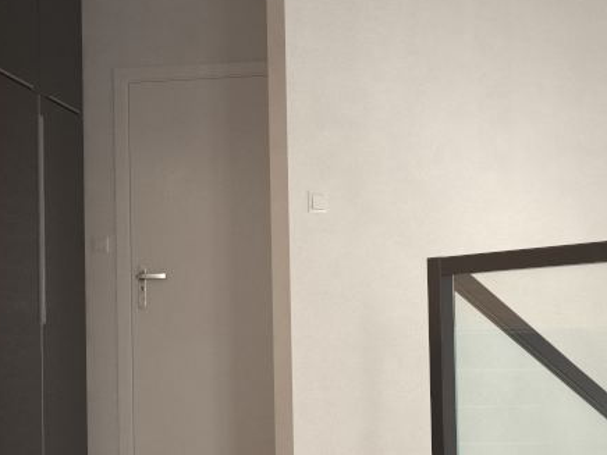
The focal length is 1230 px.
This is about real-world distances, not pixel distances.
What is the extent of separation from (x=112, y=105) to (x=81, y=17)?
0.46 metres

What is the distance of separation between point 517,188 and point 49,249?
2104 mm

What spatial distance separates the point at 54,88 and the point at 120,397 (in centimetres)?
150

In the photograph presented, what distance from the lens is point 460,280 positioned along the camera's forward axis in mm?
3341

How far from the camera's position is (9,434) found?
5.02 metres

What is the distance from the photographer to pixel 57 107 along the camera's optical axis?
5.76 m

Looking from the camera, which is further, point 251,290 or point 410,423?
point 251,290

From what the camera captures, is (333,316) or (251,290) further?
(251,290)

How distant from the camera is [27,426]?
5.21 metres

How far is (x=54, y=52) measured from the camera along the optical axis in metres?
5.75

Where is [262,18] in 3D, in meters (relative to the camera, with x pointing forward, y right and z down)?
(6.03, -0.20, -1.01)

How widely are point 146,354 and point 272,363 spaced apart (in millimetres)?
618

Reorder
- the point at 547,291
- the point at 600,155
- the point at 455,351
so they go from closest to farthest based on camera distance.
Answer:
the point at 547,291 < the point at 455,351 < the point at 600,155

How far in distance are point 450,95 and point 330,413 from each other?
1.35 m

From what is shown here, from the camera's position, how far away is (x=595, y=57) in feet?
17.5

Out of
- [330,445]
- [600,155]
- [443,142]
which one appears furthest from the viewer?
[600,155]

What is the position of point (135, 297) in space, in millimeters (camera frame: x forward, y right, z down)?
(6001, -815, 340)

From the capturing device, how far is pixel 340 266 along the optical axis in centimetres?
441

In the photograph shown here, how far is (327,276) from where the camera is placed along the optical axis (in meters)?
4.37

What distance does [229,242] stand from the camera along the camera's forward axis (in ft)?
19.5

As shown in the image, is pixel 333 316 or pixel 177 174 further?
pixel 177 174

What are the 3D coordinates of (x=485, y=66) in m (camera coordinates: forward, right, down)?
(4.93, 0.72, -0.64)

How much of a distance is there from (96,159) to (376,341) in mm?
2195
